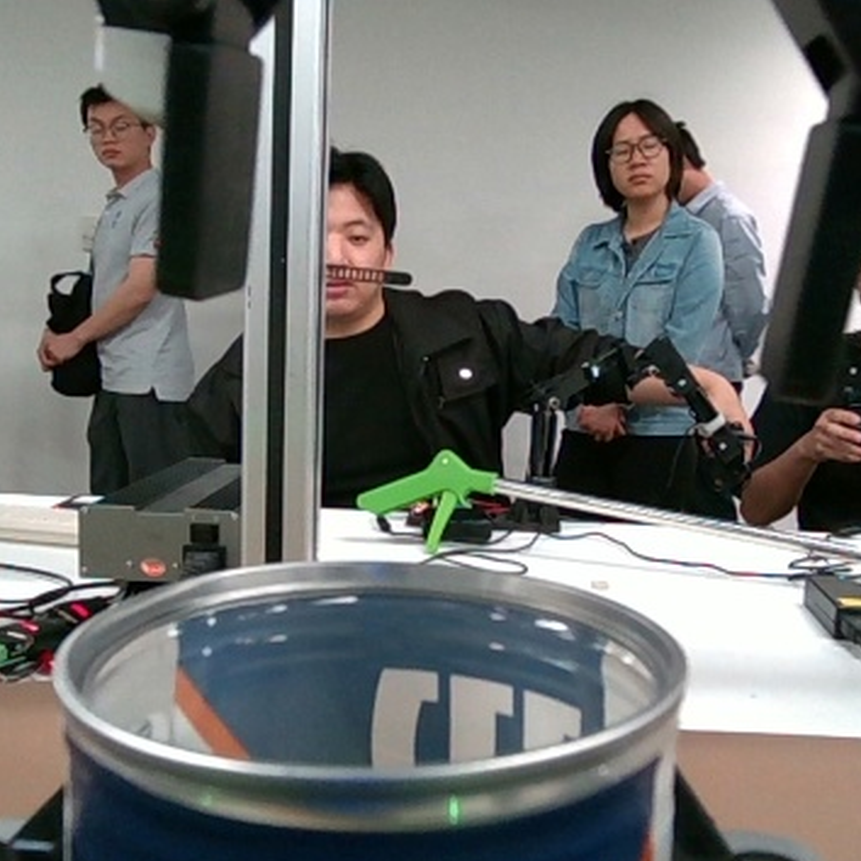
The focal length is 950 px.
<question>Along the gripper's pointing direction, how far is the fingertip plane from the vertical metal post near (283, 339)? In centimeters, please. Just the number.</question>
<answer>38</answer>
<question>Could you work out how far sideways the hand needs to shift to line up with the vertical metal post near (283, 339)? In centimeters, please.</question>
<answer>8 left</answer>
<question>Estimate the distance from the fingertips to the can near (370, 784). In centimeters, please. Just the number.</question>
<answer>9</answer>
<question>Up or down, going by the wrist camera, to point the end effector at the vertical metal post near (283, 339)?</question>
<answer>up</answer>
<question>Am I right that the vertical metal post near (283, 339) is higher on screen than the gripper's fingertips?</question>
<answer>yes</answer>
